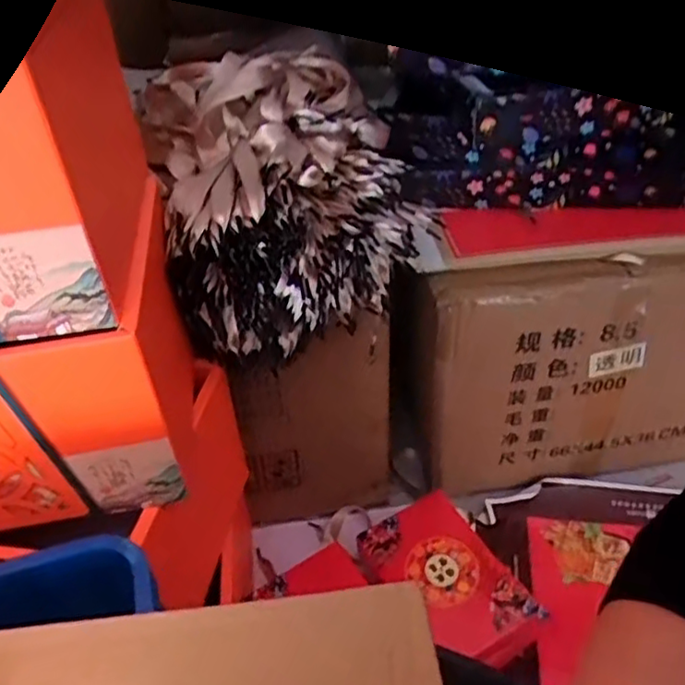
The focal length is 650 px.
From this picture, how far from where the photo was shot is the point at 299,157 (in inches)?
22.79

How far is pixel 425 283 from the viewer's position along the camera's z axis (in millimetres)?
702

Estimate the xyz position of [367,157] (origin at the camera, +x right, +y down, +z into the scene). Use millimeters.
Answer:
(23, -170, 598)

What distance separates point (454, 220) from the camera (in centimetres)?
84.6

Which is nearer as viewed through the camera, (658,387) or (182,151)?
(182,151)

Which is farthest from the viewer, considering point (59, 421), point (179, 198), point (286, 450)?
point (286, 450)

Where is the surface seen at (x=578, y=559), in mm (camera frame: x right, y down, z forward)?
(314, 289, 866)

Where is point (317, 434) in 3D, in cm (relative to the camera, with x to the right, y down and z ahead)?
(-3.3, 11.9, 84.7)

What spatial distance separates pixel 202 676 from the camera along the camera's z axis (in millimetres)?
293

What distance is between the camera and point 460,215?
0.837 meters

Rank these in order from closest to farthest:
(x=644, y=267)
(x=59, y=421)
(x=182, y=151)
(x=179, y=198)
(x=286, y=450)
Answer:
(x=59, y=421), (x=179, y=198), (x=182, y=151), (x=644, y=267), (x=286, y=450)

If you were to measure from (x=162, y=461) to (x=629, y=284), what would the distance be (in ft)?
1.780

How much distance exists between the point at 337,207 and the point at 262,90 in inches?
6.93

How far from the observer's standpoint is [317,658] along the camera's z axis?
0.301 m

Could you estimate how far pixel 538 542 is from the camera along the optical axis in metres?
0.888

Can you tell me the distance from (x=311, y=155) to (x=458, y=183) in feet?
0.846

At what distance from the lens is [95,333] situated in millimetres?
433

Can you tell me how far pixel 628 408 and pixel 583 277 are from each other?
0.253m

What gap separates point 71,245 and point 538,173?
559 millimetres

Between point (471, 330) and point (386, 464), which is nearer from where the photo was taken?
point (471, 330)

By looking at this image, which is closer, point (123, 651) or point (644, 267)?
point (123, 651)

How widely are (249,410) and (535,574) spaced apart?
43.7cm

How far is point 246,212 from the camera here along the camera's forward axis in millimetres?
553
